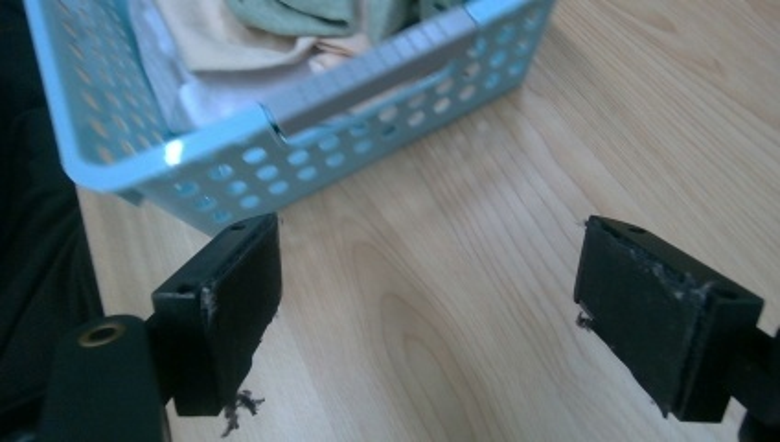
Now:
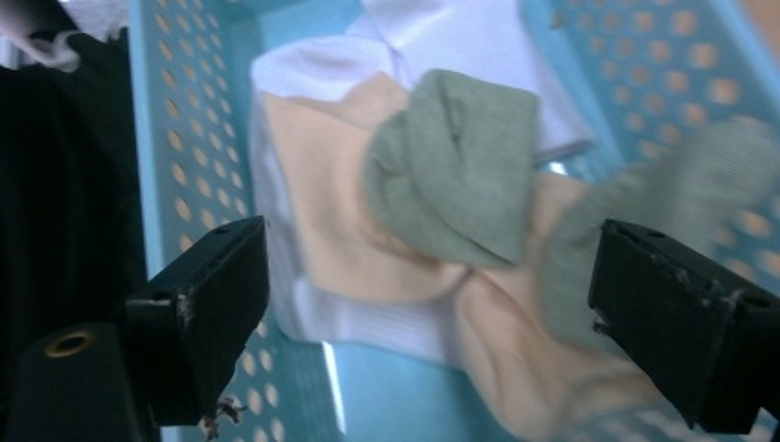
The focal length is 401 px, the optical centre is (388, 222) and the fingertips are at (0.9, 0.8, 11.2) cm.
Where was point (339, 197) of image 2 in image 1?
[207, 16]
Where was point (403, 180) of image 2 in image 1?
out of view
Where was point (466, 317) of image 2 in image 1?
[322, 65]
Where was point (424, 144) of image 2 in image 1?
out of view
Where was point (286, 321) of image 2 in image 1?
[175, 121]
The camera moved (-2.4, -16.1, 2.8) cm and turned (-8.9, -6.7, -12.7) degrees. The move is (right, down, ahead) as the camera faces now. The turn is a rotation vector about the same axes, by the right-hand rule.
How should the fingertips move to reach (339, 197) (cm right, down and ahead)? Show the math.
In image 1: (207, 16)
Lens distortion: small
With the camera's turn undone = (207, 16) rotated by (8.9, 6.7, 12.7) degrees = (304, -93)
Parallax in y = -93 - 197 = -290 px
Pixels from centre = -93 - 222 = -315 px
Depth = (focal length * move down - pixels from centre * move ahead) / parallax = (401 * (-16.1) - (-315) * 2.8) / (-290) = (-6456.1 - (-882)) / (-290) = -5574.1 / (-290) = 19.2 cm
Right of the camera = (x - centre x) * depth / focal length = (339 - 388) * 19.2 / 401 = -2.3 cm
Down from the camera = (y - centre y) * depth / focal length = (197 - 222) * 19.2 / 401 = -1.2 cm
Offset = (right, down, depth) - fingertips = (-2.3, -1.2, 19.2) - (0.9, 0.8, 11.2) = (-3.2, -2.0, 8.0) cm
Between the fingers? no
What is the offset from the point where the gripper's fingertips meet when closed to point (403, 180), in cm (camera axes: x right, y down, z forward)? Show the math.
In image 1: out of view, so can't triangulate
Depth ~ 18.3 cm
Right of the camera = (x - centre x) * depth / focal length = (403 - 388) * 18.3 / 401 = 0.7 cm
Down from the camera = (y - centre y) * depth / focal length = (180 - 222) * 18.3 / 401 = -1.9 cm
Offset = (right, down, depth) - fingertips = (0.7, -1.9, 18.3) - (0.9, 0.8, 11.2) = (-0.2, -2.7, 7.1) cm
Between the fingers? no
